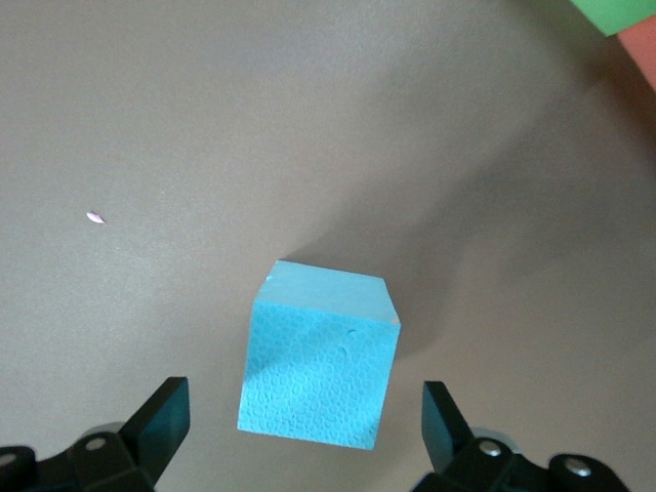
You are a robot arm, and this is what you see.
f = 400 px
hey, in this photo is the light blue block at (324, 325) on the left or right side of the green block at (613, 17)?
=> left
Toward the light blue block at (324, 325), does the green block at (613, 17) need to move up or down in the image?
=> down
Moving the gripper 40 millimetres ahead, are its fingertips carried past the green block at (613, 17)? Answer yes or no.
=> Yes
